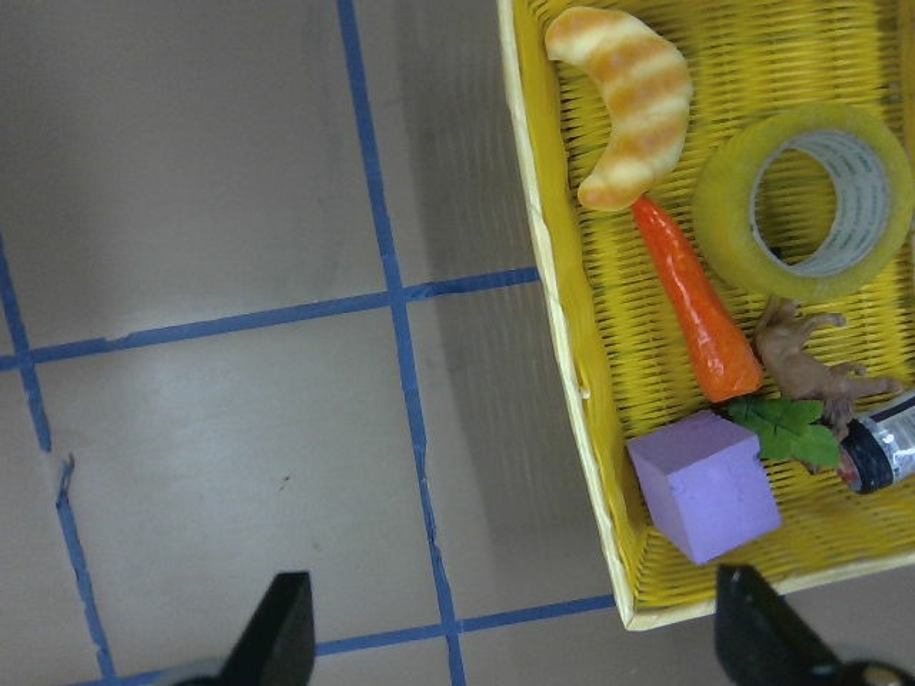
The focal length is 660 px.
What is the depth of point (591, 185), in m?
0.394
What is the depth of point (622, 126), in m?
0.380
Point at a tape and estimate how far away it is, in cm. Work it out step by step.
Pixel: (865, 163)
Edge pixels: (774, 116), (834, 296)
Apparent size = sqrt((834 - 774)^2 + (296 - 116)^2) = 190 px
Physical size: about 10.7 cm
Depth = focal length * physical size / apparent size = 660 * 10.7 / 190 = 37.2 cm
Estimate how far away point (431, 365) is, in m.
0.436
